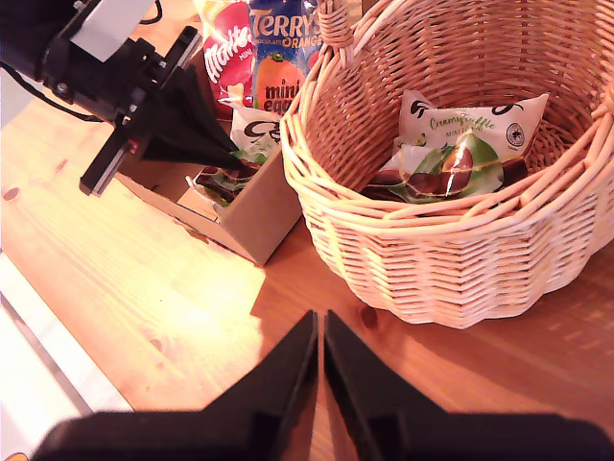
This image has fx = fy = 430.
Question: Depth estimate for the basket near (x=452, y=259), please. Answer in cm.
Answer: From the viewpoint of this photo, the basket near (x=452, y=259) is 18.5 cm away.

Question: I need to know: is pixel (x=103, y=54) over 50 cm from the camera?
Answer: No

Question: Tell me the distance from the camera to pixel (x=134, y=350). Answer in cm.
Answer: The distance from the camera to pixel (x=134, y=350) is 36.2 cm.

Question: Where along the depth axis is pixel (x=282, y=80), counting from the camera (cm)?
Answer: The camera's distance to pixel (x=282, y=80) comes out to 39.6 cm.

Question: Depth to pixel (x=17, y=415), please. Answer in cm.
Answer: Pixel (x=17, y=415) appears at a camera distance of 36.4 cm.

